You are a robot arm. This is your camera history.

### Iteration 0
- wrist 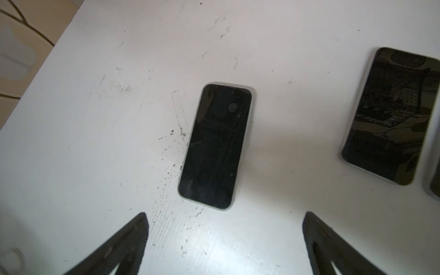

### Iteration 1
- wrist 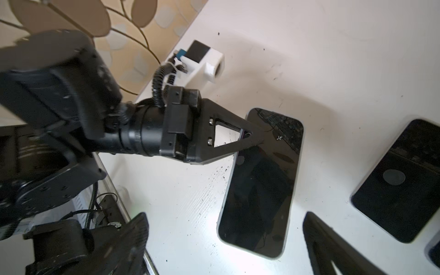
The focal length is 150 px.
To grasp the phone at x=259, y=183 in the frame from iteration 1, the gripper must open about 7.2 centimeters.
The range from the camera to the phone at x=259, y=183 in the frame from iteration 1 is 17.4 centimeters.
